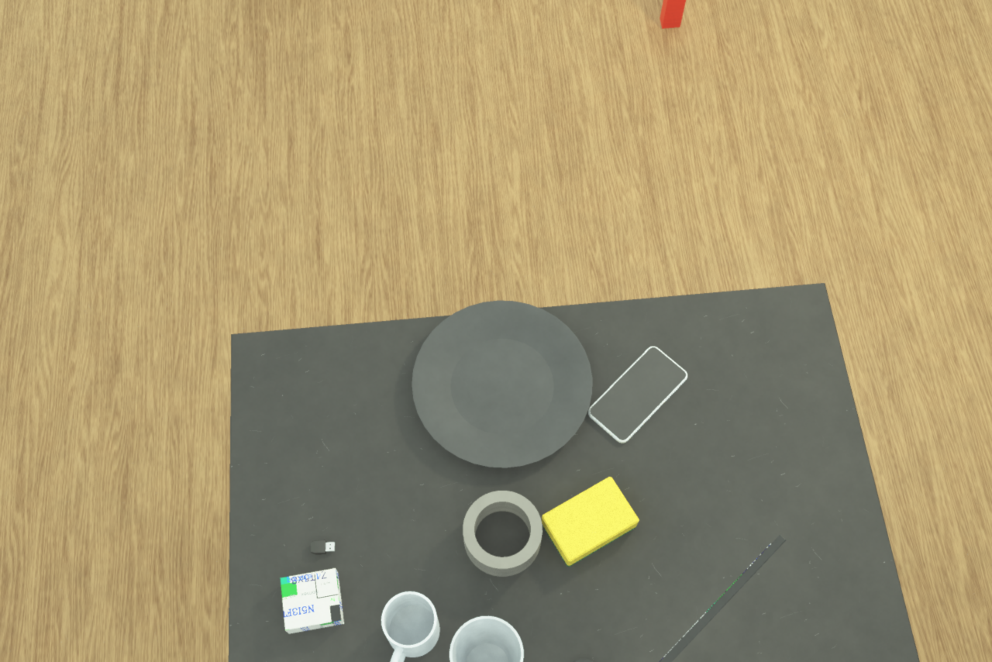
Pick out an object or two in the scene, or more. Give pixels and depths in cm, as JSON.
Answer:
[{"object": "phone", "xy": [637, 394], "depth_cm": 158.3}]

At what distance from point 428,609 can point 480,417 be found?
28.3 centimetres

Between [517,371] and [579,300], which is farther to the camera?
[579,300]

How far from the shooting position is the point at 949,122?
2.724 meters

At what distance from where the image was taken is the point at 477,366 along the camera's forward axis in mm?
1607

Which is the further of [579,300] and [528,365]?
[579,300]

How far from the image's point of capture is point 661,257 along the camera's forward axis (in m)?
2.564

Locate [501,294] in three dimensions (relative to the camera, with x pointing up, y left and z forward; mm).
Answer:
(83, -13, 2523)

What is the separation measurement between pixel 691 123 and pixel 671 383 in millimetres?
1301

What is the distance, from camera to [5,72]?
2795 millimetres

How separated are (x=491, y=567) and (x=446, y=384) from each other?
0.946 ft

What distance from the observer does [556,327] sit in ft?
5.309

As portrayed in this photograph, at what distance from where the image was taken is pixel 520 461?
1529 mm

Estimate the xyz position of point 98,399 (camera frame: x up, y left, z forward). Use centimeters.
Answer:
(-15.2, 88.1, 241.6)

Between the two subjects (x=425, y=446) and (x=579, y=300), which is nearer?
(x=425, y=446)

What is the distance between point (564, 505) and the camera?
4.880ft

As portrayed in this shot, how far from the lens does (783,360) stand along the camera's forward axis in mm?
1614

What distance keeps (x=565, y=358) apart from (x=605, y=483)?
0.204 meters
